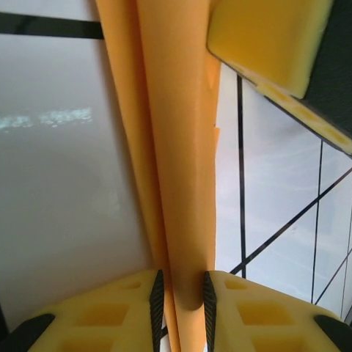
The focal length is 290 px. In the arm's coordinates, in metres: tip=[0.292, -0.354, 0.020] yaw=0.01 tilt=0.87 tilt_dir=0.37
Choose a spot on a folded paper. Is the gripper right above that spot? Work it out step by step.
Folded paper: pixel (174, 147)
Going straight down, the gripper lands at: (181, 281)
Error right in the picture ≈ -0.005 m
Error up in the picture ≈ 0.044 m
Picture right, in the arm's axes = (cos(yaw), sin(yaw)) = (cos(0.01), sin(0.01)) = (1.000, 0.010)
Picture up, in the arm's axes = (-sin(yaw), cos(yaw)) = (-0.010, 1.000)
Move = error right × picture right + error up × picture up = -0.005 × (1.000, 0.010) + 0.044 × (-0.010, 1.000) = (-0.005, 0.044) m
Target = tip + move = (0.292, -0.354) + (-0.005, 0.044) = (0.287, -0.310) m
Length of the move = √((-0.005)² + 0.044²) = 0.044 m
Lined up (within 0.02 m)? 0.044 ≥ 0.02, so no
